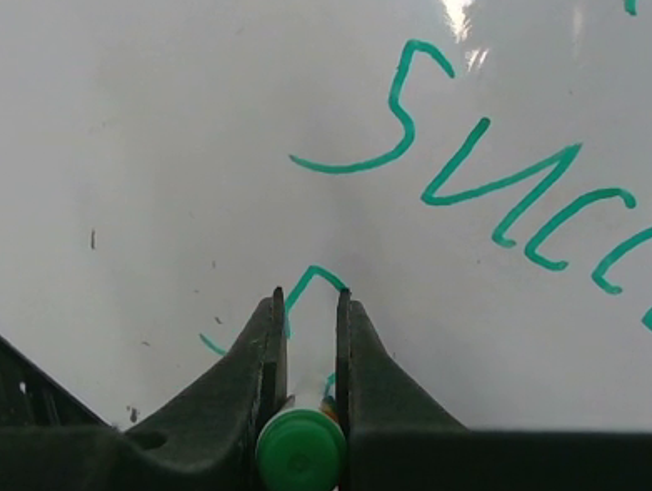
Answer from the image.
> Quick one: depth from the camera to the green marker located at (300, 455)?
0.07 meters
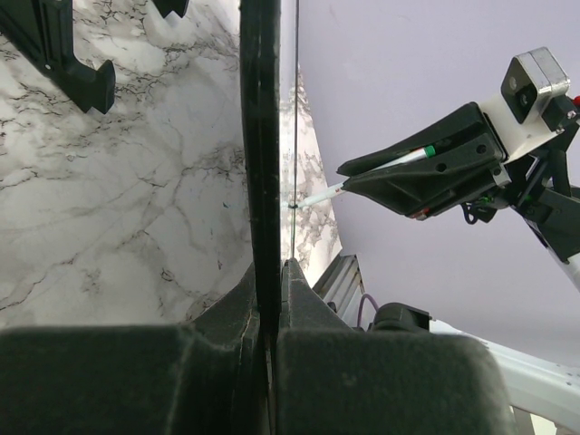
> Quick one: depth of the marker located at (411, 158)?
0.30 meters
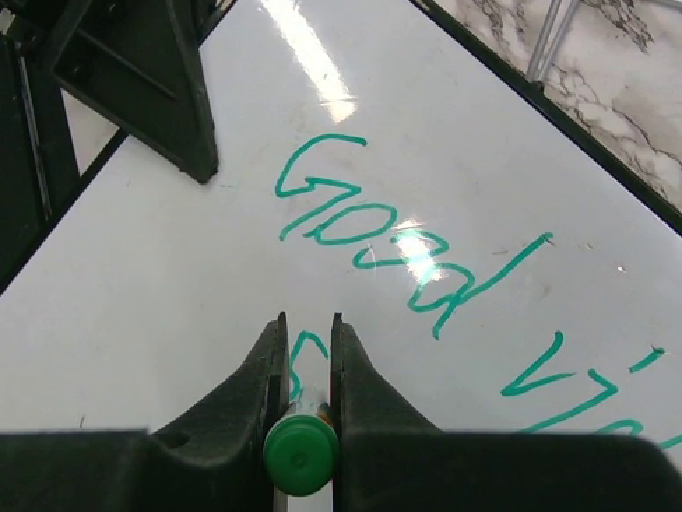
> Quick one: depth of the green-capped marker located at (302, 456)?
0.07 meters
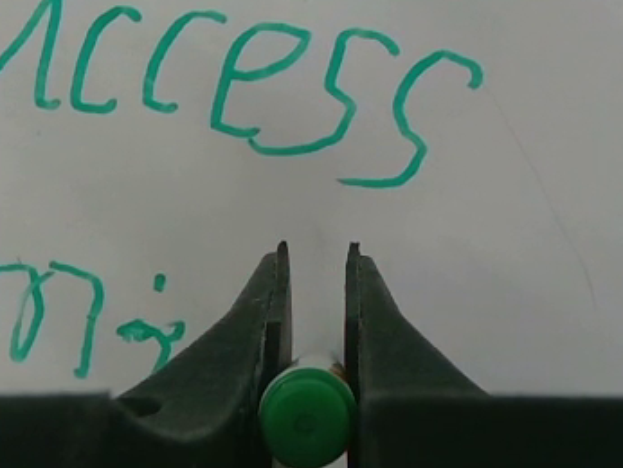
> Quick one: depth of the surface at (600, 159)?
0.18 meters
